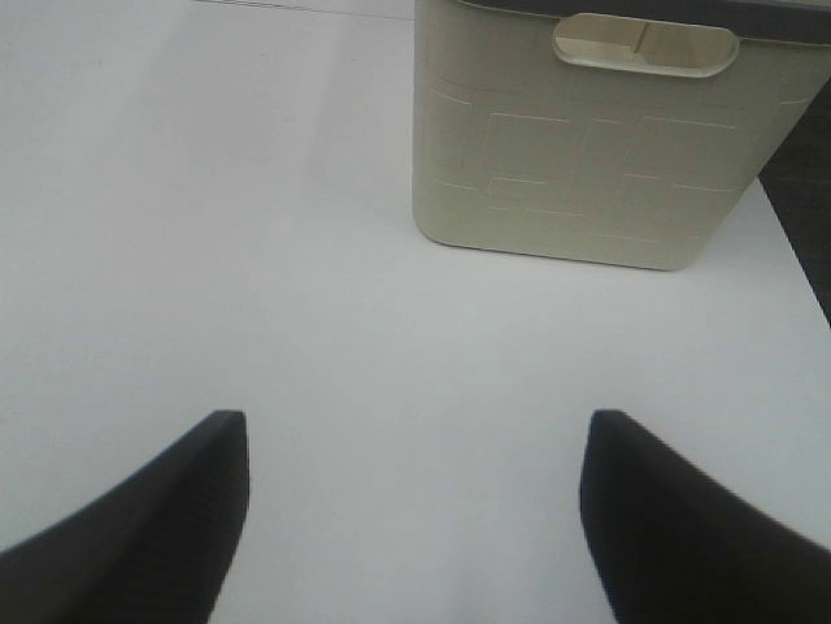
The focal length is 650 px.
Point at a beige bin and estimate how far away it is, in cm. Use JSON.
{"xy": [584, 144], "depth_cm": 37.6}
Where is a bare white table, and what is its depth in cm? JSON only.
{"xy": [261, 260], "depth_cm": 45.8}
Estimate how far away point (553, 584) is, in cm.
34.0
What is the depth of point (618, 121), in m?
0.360
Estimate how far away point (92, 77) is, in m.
0.571
